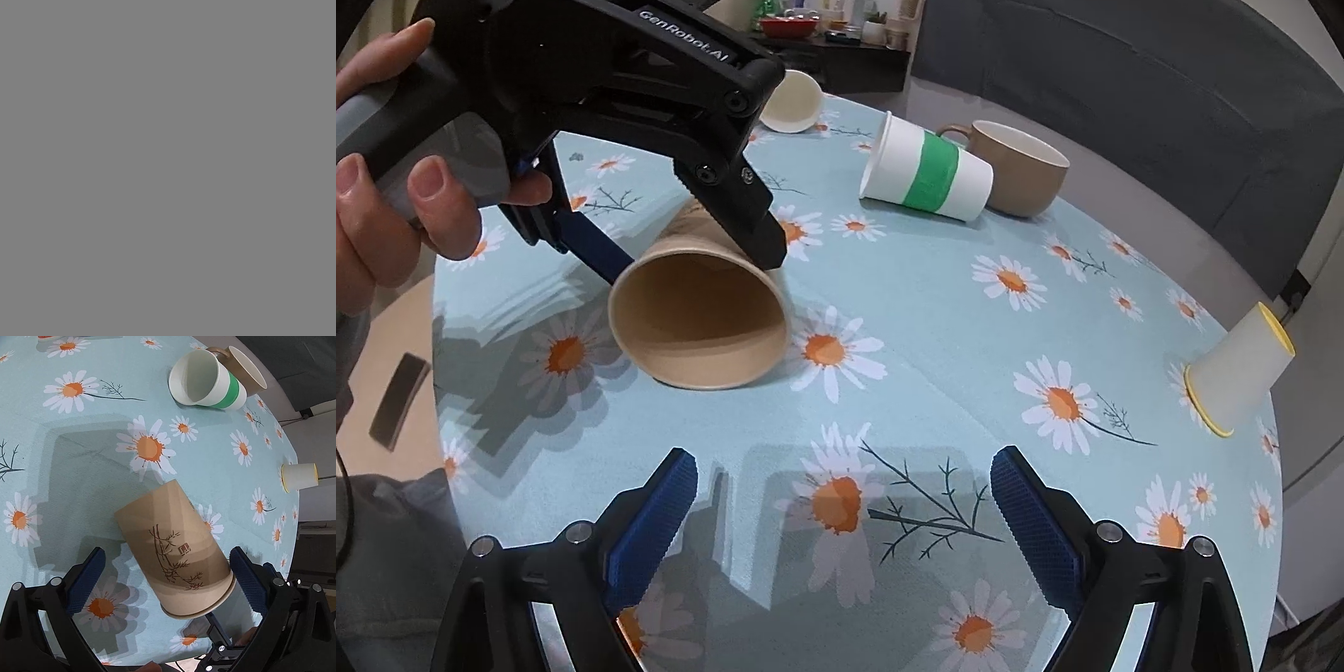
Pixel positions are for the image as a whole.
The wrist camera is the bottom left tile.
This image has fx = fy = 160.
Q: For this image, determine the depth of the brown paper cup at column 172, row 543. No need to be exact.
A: It's about 102 millimetres away.
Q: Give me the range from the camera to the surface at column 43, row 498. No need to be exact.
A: Roughly 97 millimetres.
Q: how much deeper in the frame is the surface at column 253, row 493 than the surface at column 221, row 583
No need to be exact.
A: The gap is 124 millimetres.
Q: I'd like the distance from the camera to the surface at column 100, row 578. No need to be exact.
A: Estimated at 115 millimetres.
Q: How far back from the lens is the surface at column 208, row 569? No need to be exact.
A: Its depth is about 102 millimetres.
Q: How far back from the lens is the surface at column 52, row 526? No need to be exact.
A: That's 99 millimetres.
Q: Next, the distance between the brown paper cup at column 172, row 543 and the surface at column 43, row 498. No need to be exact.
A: That's roughly 105 millimetres.
